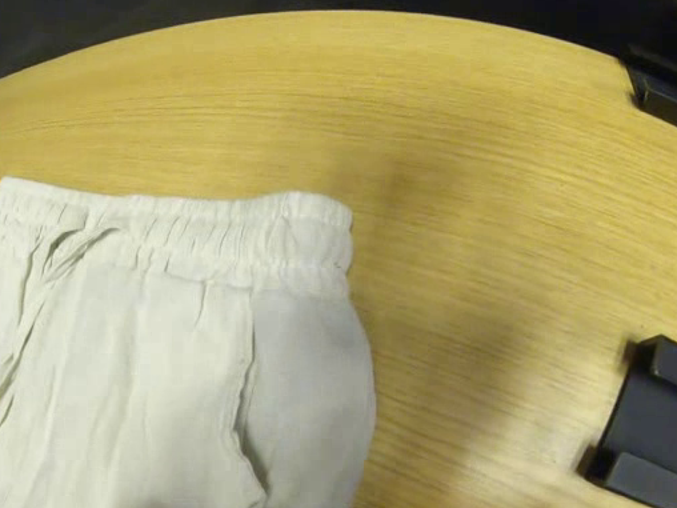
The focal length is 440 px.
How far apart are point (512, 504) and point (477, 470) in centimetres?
2.1

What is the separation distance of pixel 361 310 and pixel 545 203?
0.302ft

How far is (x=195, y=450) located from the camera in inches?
5.48

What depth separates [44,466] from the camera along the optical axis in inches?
5.94

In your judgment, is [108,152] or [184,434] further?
[108,152]

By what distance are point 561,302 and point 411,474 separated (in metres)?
0.09

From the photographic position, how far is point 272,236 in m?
0.17

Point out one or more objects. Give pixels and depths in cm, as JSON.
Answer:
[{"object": "elastic waist", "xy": [176, 226], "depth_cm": 19.3}, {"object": "wooden table", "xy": [508, 196], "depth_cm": 16.5}]

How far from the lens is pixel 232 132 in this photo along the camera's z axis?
0.22 metres

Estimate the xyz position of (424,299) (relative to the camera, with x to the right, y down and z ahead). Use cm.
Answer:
(3.2, 1.8, 15.7)

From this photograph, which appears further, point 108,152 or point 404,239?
point 108,152

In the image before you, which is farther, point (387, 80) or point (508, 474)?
point (387, 80)

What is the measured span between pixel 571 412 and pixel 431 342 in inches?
2.39

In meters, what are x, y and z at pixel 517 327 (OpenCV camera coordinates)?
(0.066, 0.025, 0.144)

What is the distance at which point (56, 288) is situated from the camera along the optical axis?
7.66 inches

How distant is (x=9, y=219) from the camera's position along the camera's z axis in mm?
247

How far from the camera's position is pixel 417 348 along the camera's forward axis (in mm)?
149

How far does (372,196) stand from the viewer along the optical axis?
18.1 centimetres
